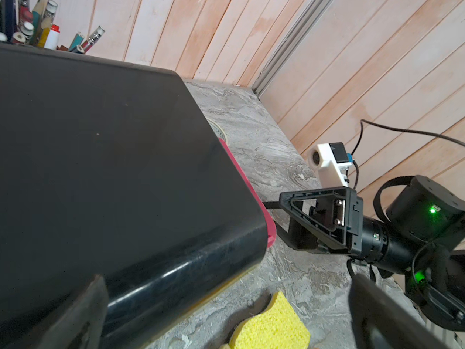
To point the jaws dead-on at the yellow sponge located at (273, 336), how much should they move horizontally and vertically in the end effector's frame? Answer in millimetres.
It's 58 mm to the right and 243 mm down.

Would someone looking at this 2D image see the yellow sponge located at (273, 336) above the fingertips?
No.

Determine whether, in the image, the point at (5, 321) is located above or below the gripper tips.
In the image, the point at (5, 321) is below the gripper tips.

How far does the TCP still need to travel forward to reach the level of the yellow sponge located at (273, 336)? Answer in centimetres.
Estimated 10.9 cm.

